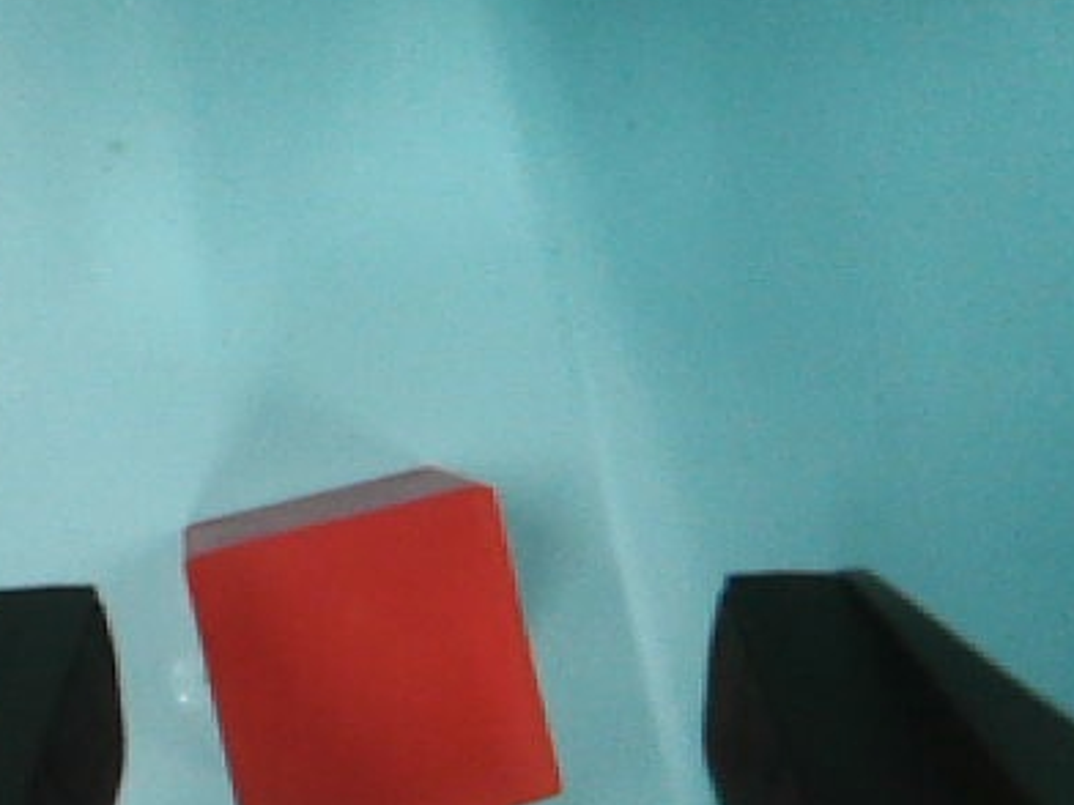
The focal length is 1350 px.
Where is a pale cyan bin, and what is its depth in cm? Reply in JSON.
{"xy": [72, 187], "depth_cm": 18.4}
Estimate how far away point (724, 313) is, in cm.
19.7
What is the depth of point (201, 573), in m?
0.149
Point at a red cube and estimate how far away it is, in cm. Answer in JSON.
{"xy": [373, 674], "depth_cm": 15.1}
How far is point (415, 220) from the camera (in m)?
0.191
